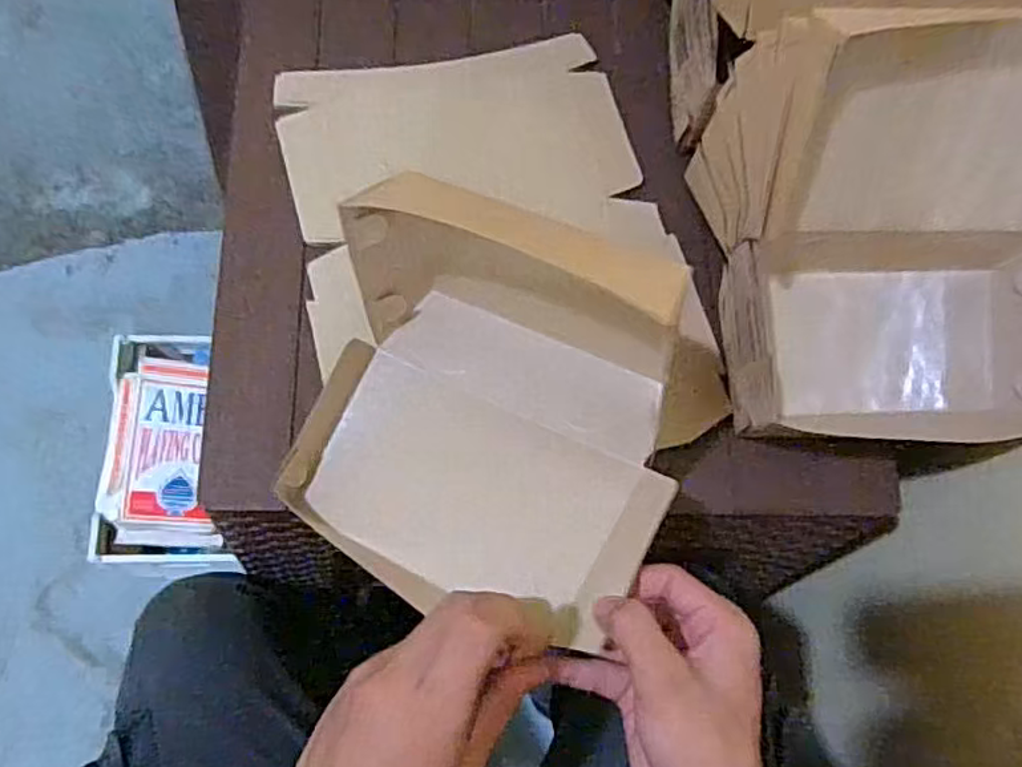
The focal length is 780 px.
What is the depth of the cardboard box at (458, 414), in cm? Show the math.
Edge pixels: (528, 211), (424, 613)
Physical size ≈ 22.5 cm
Size in pixels = √((528 − 424)² + (613 − 211)²) = 415 px
Depth = focal length × physical size / size in pixels = 780 × 22.5 / 415 = 42.3 cm
